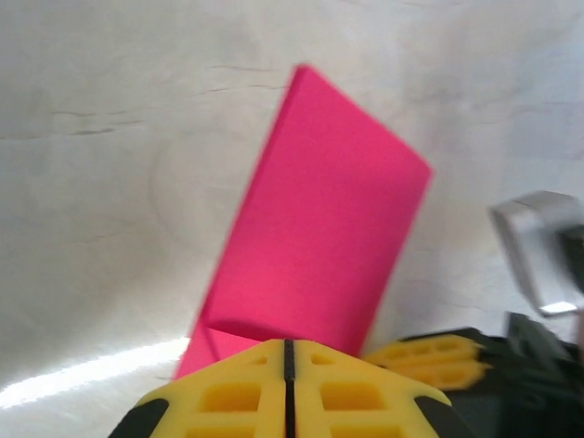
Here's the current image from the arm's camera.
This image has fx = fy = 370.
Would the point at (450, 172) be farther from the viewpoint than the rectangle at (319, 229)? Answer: yep
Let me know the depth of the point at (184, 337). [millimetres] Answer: roughly 117 mm
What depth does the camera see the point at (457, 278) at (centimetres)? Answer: roughly 23.6 cm
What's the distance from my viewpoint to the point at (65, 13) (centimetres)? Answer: roughly 8.2 cm
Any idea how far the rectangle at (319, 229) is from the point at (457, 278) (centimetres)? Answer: roughly 13.5 cm
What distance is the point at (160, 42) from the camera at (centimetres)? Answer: roughly 9.6 cm
